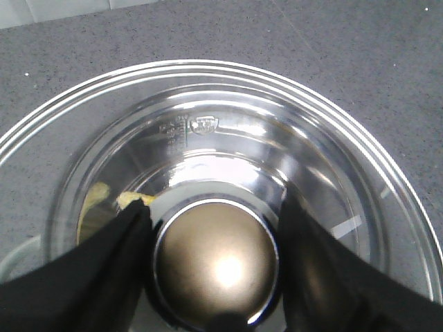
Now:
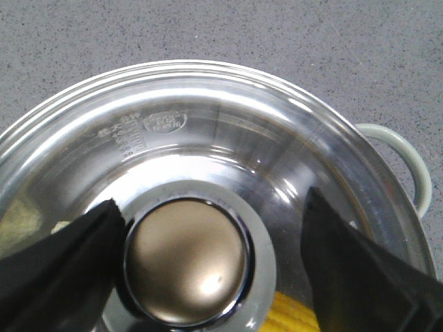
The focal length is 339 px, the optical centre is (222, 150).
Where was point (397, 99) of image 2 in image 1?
[383, 131]
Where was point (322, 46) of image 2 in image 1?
[322, 89]
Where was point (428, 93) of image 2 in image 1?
[408, 127]
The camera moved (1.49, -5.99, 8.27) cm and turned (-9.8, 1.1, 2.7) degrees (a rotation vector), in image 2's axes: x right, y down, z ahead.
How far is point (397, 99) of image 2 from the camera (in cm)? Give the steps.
Same point in image 1: (383, 131)
Lens distortion: small
With the camera's turn undone = (383, 131) rotated by (9.8, -1.1, -2.7) degrees = (377, 64)
Parallax in y = 64 - 99 = -35 px
Pixels from centre = 64 - 150 = -86 px
Depth = (focal length * move down - pixels from centre * move ahead) / parallax = (339 * (-5.99) - (-86) * 8.27) / (-35) = (-2030.61 - (-711.22)) / (-35) = -1319.39 / (-35) = 37.7 cm
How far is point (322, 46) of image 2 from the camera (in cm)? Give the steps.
Same point in image 1: (322, 89)
Lens distortion: small
With the camera's turn undone = (322, 89) rotated by (9.8, -1.1, -2.7) degrees = (315, 22)
Parallax in y = 22 - 46 = -24 px
Pixels from centre = 22 - 150 = -128 px
Depth = (focal length * move down - pixels from centre * move ahead) / parallax = (339 * (-5.99) - (-128) * 8.27) / (-24) = (-2030.61 - (-1058.56)) / (-24) = -972.05 / (-24) = 40.5 cm
